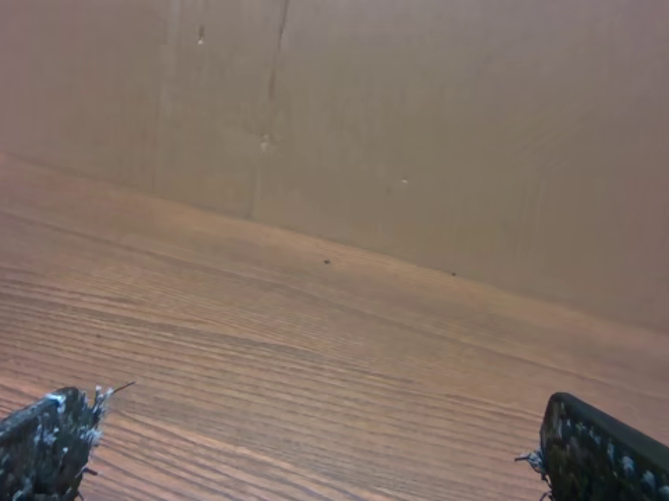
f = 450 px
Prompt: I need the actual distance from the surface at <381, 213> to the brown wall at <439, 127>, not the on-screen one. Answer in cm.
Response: 13.3 centimetres

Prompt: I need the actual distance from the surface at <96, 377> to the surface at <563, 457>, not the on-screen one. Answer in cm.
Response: 32.7 centimetres

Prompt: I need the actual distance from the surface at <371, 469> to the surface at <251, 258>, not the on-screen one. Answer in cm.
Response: 29.8 centimetres

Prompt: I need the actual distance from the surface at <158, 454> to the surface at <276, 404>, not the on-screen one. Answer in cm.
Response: 9.2 centimetres

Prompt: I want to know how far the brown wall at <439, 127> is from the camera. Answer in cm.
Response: 56.3 centimetres

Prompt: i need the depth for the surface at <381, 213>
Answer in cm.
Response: 61.5 centimetres

